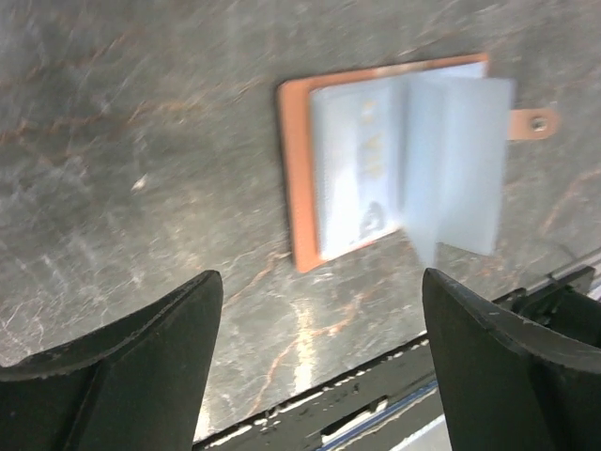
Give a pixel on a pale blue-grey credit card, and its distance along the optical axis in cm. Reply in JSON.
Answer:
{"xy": [358, 169], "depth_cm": 22.2}

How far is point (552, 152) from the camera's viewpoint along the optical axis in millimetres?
361

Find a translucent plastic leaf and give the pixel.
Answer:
[461, 160]

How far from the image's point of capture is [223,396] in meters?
0.240

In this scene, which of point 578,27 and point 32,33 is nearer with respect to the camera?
point 32,33

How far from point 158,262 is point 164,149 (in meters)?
0.052

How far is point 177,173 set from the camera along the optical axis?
0.587 ft

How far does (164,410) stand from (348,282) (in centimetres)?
18.0

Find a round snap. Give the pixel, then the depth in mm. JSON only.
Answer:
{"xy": [536, 122], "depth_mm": 279}

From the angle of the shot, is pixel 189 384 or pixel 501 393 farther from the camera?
pixel 189 384

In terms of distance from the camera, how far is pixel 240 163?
0.635ft

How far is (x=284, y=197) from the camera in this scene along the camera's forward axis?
0.214 m

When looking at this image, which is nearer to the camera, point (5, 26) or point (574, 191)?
point (5, 26)

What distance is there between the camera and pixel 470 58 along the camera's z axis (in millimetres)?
255

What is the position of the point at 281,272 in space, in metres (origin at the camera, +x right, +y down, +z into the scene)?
(-0.011, 0.026, 0.231)

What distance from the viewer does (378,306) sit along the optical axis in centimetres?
29.4

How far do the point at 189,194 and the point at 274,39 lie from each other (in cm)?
7.9

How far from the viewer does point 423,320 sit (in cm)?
33.5

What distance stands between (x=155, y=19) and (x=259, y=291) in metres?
0.139

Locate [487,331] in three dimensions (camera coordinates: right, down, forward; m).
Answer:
(0.041, 0.023, 0.087)
